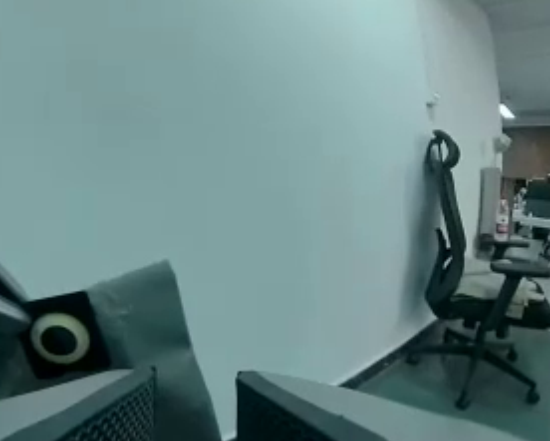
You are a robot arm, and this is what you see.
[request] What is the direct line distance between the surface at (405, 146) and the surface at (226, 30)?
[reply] 94.2 centimeters
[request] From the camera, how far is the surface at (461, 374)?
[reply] 140.0 centimeters
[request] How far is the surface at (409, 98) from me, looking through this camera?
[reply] 131.7 centimeters
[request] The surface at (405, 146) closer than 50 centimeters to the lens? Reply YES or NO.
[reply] NO
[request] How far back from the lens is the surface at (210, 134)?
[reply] 70.0 centimeters
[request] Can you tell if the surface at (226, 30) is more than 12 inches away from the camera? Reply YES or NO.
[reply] YES
